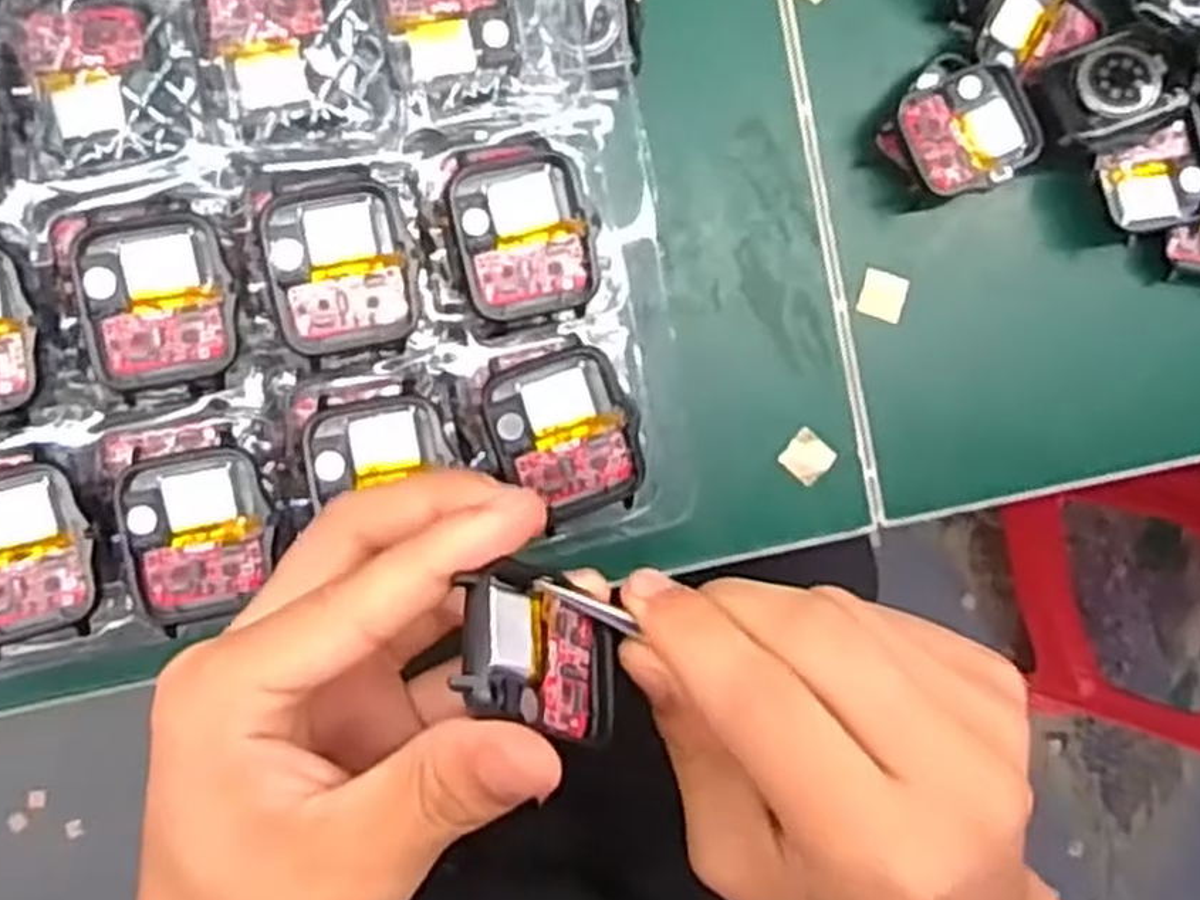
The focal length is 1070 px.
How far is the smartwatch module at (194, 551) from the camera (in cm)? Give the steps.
Opposite edges: (178, 456), (218, 618)
True size: about 4.3 cm
Size in pixels = sqrt((218 - 178)^2 + (618 - 456)^2) = 167 px
Depth = focal length * true size / size in pixels = 1070 * 4.3 / 167 = 27.6 cm
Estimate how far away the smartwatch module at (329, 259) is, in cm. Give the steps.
Opposite edges: (339, 184), (339, 355)
True size: about 4.5 cm
Size in pixels = 355 - 184 = 171 px
Depth = focal length * true size / size in pixels = 1070 * 4.5 / 171 = 28.2 cm
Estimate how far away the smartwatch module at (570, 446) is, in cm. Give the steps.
Opposite edges: (537, 359), (588, 513)
True size: about 4.4 cm
Size in pixels = sqrt((588 - 537)^2 + (513 - 359)^2) = 162 px
Depth = focal length * true size / size in pixels = 1070 * 4.4 / 162 = 29.1 cm
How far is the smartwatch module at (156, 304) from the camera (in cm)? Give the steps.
Opposite edges: (143, 224), (171, 387)
True size: about 4.3 cm
Size in pixels = sqrt((171 - 143)^2 + (387 - 224)^2) = 165 px
Depth = focal length * true size / size in pixels = 1070 * 4.3 / 165 = 27.9 cm
